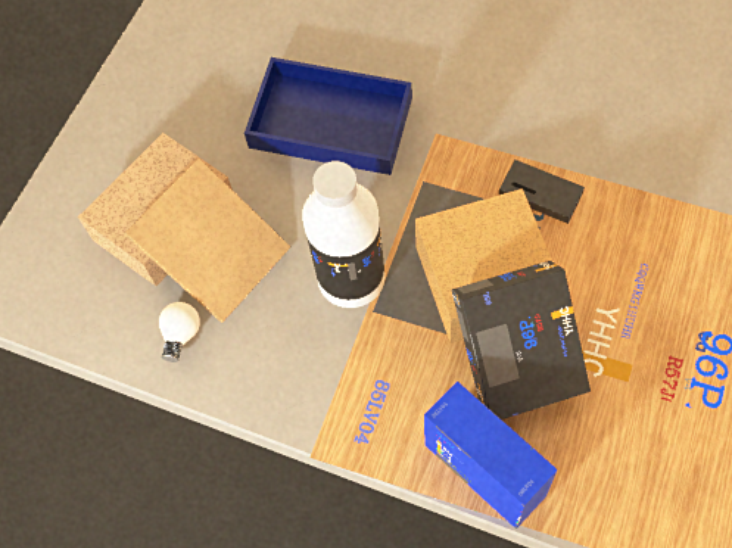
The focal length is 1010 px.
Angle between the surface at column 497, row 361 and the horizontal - 39 degrees
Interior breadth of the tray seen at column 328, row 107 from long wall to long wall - 7.6 cm
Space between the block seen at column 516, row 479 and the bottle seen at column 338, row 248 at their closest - 11.9 cm
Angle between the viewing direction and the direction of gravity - 27 degrees
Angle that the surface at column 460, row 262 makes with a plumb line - 90 degrees
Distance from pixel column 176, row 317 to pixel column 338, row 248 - 15.3 cm
